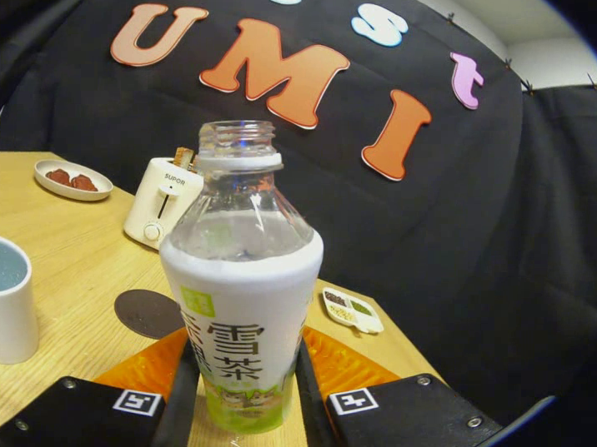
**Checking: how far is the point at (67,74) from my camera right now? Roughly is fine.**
Somewhere near 50 centimeters.

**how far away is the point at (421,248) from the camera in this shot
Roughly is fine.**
That's 78 centimeters.

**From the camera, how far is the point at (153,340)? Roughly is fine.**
Roughly 23 centimeters.

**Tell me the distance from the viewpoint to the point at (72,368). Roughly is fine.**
Its depth is about 13 centimeters.

